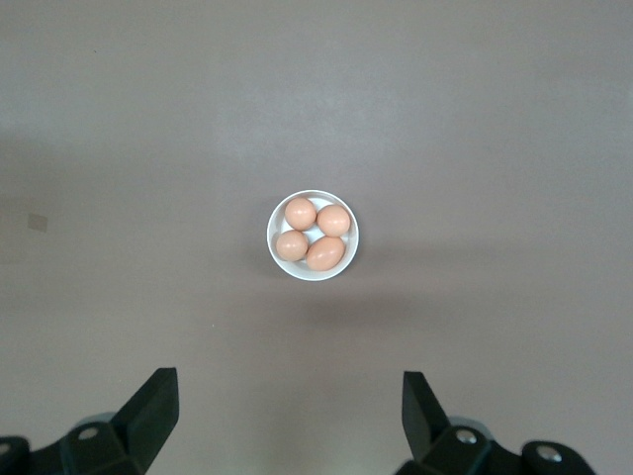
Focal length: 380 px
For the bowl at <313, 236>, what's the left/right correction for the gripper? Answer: 0.6 cm right.
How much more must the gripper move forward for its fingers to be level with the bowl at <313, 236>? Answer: 36.0 cm.
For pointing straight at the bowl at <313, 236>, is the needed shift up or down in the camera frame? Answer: Up.
